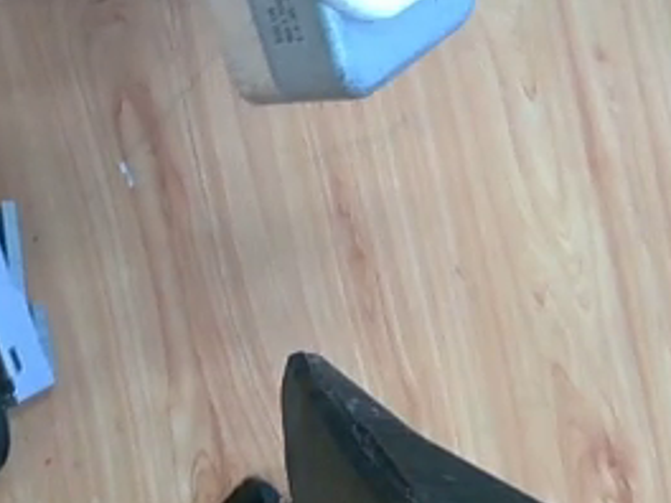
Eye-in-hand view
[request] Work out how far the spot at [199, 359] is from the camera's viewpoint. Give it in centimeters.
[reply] 34.0 cm
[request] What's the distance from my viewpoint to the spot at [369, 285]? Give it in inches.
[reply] 15.3 in
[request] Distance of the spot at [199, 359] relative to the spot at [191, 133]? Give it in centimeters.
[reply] 8.0 cm
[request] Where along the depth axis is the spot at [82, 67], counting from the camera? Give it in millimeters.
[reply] 327 mm
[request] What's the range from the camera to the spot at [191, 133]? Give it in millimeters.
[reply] 350 mm
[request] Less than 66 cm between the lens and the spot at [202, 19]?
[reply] yes
